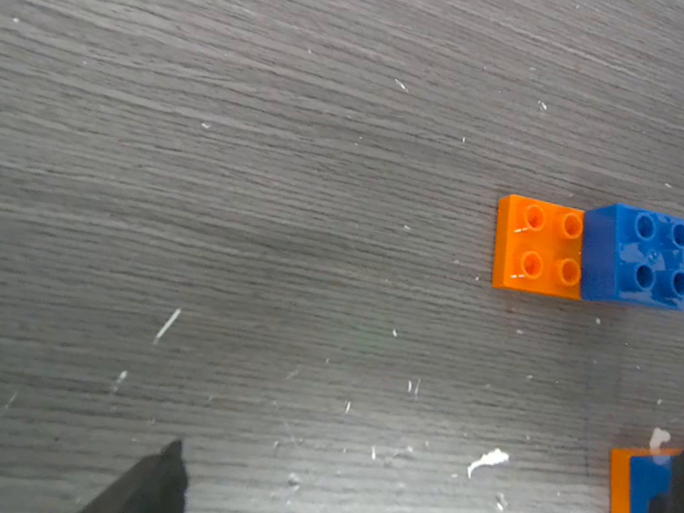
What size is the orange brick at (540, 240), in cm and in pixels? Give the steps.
Physical size ≈ 3.1 cm
Edges: (536, 292), (544, 202)
Apparent size = √((544 - 536)² + (292 - 202)²) = 90 px
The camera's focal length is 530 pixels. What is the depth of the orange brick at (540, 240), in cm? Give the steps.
Distance = focal length × physical size / apparent size = 530 × 3.1 / 90 = 18.3 cm
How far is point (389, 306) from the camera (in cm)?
18.0
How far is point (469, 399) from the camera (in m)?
0.184
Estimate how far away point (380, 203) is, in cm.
18.5
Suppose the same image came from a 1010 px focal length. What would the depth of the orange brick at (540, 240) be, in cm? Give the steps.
Distance = focal length × physical size / apparent size = 1010 × 3.1 / 90 = 34.8 cm
